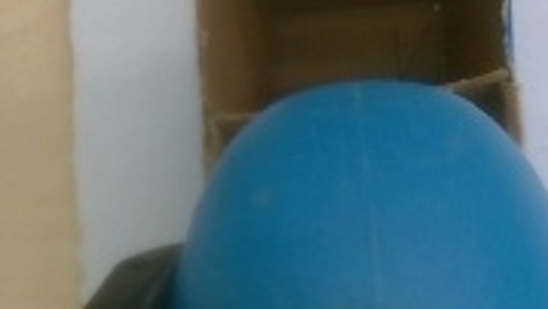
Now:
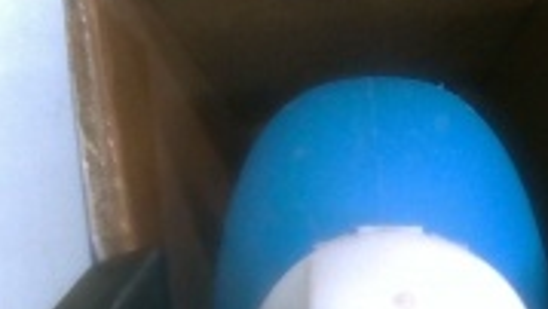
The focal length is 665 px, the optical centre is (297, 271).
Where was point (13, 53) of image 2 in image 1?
[119, 118]
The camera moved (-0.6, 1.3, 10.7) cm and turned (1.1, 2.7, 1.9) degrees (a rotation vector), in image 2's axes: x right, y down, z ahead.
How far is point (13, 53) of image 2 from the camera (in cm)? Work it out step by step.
In image 1: (119, 118)
Lens distortion: small
Corrected for the turn = (119, 118) rotated by (-1.1, -2.7, -1.9) degrees = (81, 136)
Parallax in y = 136 - 53 = 83 px
Pixels from centre = 136 - 271 = -135 px
Depth = (focal length * move down - pixels from centre * move ahead) / parallax = (665 * 1.3 - (-135) * 10.7) / 83 = (864.5 - (-1444.5)) / 83 = 2309 / 83 = 27.8 cm
